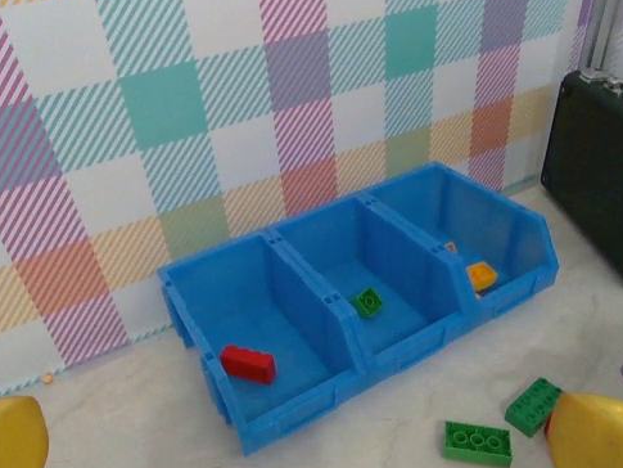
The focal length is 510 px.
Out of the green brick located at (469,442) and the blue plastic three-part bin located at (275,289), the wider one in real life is the blue plastic three-part bin.
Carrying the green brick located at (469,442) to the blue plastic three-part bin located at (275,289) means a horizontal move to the left in the frame.
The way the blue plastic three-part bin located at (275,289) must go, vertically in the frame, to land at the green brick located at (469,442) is down.
